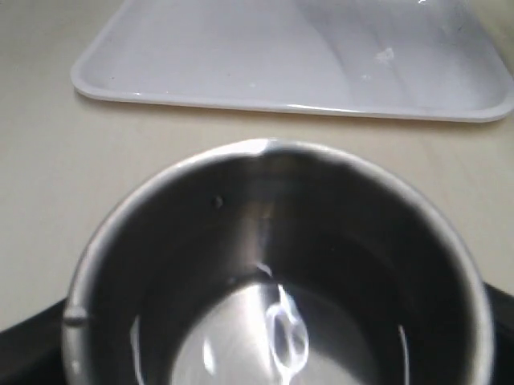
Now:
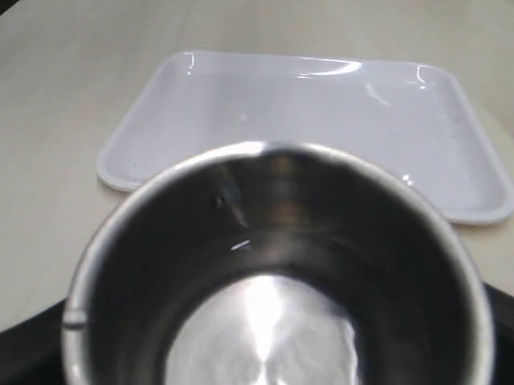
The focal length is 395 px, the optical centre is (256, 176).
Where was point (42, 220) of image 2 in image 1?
[17, 131]
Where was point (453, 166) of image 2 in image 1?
[451, 71]
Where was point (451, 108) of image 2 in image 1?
[452, 15]
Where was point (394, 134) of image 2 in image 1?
[390, 42]
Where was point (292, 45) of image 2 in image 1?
out of view
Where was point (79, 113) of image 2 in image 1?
[54, 30]
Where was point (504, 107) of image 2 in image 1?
[508, 15]
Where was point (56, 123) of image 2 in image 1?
[30, 40]
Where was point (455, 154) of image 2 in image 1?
[454, 59]
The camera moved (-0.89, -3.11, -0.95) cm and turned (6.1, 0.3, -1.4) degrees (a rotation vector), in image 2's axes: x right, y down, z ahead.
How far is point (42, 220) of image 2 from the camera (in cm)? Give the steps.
Match in image 1: (17, 131)
Lens distortion: small
Without the rotation = (17, 131) rotated by (-6.1, -0.3, 1.4) degrees = (17, 167)
Shift in y = 167 - 220 = -53 px
Pixels from centre = 167 - 176 = -9 px
Depth = (focal length · move down - pixels from centre · move ahead) / shift = (395 · (-3.11) - (-9) · (-0.95)) / (-53) = (-1228.45 - 8.55) / (-53) = -1237 / (-53) = 23.3 cm
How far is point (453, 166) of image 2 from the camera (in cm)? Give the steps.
Match in image 1: (451, 71)
Lens distortion: small
Without the rotation = (451, 71) rotated by (-6.1, -0.3, 1.4) degrees = (446, 120)
Shift in y = 120 - 166 = -46 px
Pixels from centre = 120 - 176 = -56 px
Depth = (focal length · move down - pixels from centre · move ahead) / shift = (395 · (-3.11) - (-56) · (-0.95)) / (-46) = (-1228.45 - 53.2) / (-46) = -1281.65 / (-46) = 27.9 cm
